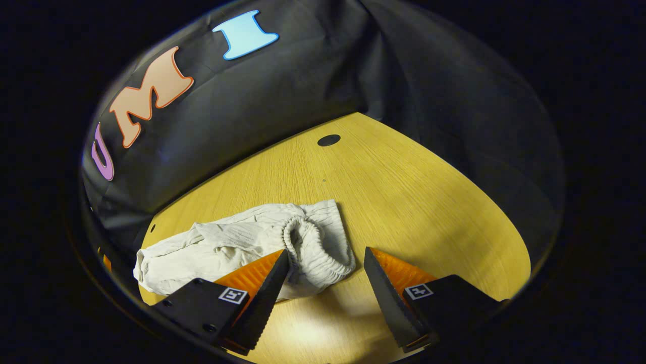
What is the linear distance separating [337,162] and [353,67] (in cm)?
40.6

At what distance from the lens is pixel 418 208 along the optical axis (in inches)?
6.80

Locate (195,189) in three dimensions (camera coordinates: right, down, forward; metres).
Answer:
(-0.492, 0.016, 0.477)

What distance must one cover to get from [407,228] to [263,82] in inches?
20.27

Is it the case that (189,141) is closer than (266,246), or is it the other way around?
(266,246)

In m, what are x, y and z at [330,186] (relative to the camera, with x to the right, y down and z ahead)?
(0.010, 0.001, 0.255)

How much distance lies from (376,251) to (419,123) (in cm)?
63.4

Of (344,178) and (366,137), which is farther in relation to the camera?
(366,137)

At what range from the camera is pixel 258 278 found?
90mm

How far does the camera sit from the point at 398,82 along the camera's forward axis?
0.446m

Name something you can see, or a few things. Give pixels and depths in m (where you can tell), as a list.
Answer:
- gathered elastic waist (318, 247): 0.137 m
- trouser legs (202, 247)

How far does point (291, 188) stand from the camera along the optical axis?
285 mm

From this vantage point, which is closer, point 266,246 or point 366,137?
point 266,246

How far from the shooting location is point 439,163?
0.218 meters

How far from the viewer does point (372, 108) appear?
505mm

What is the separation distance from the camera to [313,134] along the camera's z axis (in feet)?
1.497

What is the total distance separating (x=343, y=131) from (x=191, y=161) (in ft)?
1.727

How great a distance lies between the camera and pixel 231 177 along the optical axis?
42.7 cm
